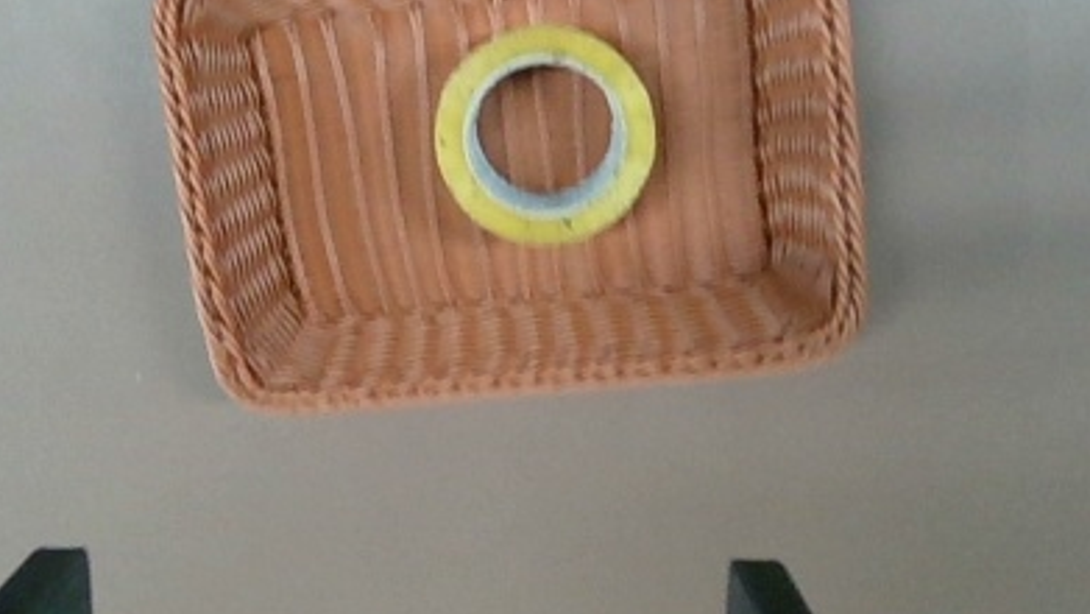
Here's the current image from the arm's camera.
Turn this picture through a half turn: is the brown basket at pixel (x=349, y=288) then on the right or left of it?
right

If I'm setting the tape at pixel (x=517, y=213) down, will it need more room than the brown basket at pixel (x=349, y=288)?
no

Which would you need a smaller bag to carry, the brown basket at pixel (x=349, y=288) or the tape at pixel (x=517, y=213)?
the tape

